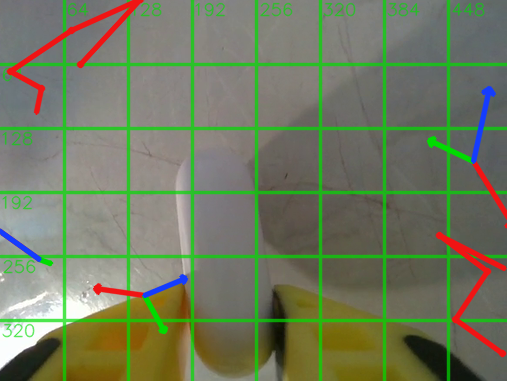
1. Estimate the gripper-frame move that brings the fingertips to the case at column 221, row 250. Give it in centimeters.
left 0.2 cm, up 2.0 cm and back 0.3 cm
